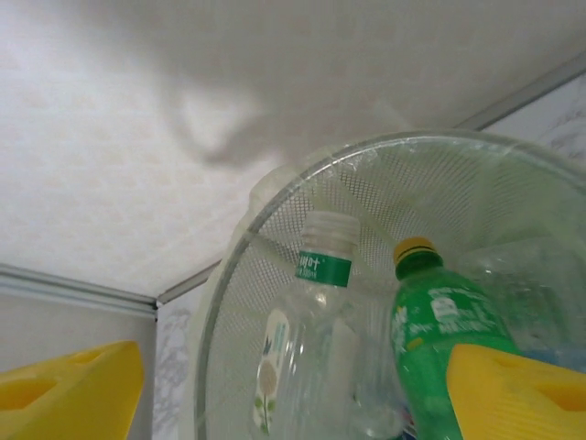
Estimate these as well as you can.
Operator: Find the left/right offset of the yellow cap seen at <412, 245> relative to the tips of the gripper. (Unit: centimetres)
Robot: Right by 8.1 centimetres.
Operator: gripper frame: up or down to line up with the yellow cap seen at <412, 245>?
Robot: Down.
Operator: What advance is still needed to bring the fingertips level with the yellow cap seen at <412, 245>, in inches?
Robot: About 6.0 inches.
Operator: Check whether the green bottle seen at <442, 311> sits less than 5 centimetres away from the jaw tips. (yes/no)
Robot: No.
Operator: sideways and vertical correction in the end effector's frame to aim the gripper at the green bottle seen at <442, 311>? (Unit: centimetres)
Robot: Right by 7.4 centimetres / down by 4.4 centimetres.
